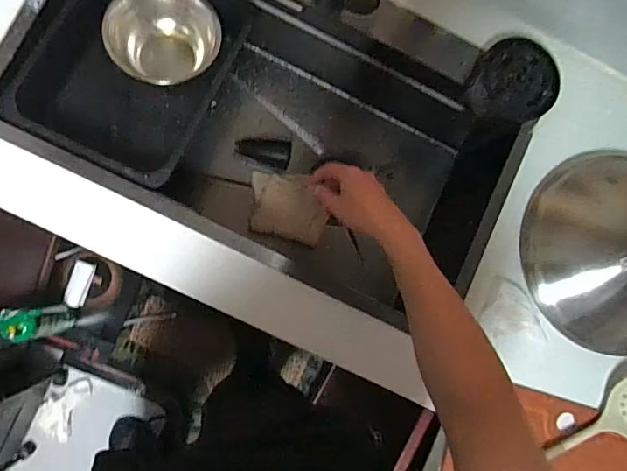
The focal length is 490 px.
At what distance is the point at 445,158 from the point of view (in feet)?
3.08

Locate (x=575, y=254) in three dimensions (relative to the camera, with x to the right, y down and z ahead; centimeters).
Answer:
(37.4, 2.7, 70.3)

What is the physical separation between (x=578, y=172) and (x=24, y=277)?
3.959 ft

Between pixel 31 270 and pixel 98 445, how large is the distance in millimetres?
557

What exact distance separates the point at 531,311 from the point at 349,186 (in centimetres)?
34.5

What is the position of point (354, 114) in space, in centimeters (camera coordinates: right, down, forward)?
(7.9, -23.2, 93.6)

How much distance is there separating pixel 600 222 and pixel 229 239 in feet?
1.76

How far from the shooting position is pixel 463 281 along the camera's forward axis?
74.4 cm

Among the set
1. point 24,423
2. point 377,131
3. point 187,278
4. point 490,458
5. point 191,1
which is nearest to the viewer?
point 490,458

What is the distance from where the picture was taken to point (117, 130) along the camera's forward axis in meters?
0.77

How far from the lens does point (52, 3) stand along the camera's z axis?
68.0 centimetres

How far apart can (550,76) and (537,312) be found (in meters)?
0.35

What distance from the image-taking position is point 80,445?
1.38m

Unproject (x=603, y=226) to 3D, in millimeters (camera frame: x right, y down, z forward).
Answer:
(419, -13, 713)

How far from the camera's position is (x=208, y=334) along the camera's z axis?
1491 millimetres

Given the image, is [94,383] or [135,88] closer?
[135,88]

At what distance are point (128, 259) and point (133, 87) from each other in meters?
0.30

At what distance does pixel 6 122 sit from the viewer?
2.179ft

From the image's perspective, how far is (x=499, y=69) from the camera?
0.75 m

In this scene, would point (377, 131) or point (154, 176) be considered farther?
point (377, 131)

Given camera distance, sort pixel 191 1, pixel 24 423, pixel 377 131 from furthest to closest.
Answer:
pixel 24 423
pixel 377 131
pixel 191 1

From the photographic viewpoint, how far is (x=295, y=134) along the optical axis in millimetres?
912

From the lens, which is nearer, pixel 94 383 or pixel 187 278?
pixel 187 278
